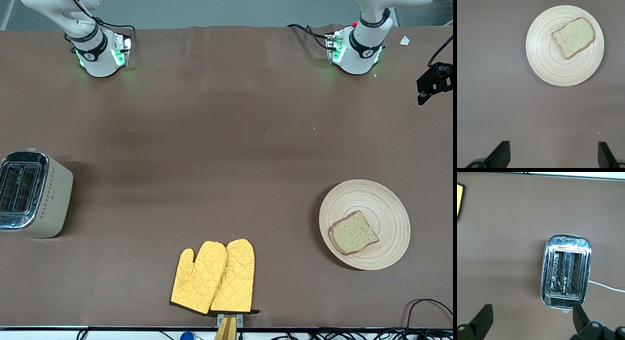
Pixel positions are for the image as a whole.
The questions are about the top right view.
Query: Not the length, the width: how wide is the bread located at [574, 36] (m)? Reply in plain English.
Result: I'd put it at 0.141 metres.
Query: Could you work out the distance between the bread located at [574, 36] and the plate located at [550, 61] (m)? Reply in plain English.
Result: The distance is about 0.135 metres.
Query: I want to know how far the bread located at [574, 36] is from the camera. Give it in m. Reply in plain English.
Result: 0.571 metres or so.
